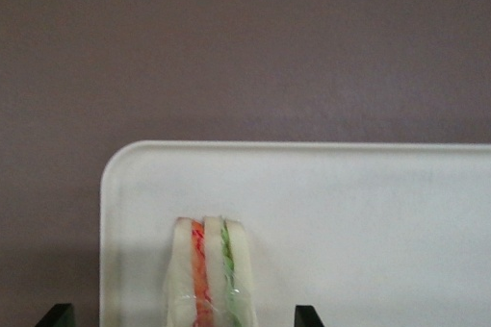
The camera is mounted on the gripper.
[request] How much approach distance remains between the fingertips and the sandwich at column 208, row 317 in centimetres? Return JSON.
[reply] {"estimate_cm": 5.4}
[request] Where's the tray at column 386, row 243 relative to the claw, left or right? Return JSON.
[reply] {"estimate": "right"}
[request] Report the horizontal and vertical correction that brings the gripper in line with the sandwich at column 208, row 317. I need it in centimetres. Return JSON. Count right and down as positive.
[reply] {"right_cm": 0.8, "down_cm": 3.2}
[request] Forward distance along the tool axis, fingertips to the tray at column 386, row 243 in centimetres? Return JSON.
[reply] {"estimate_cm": 9.8}
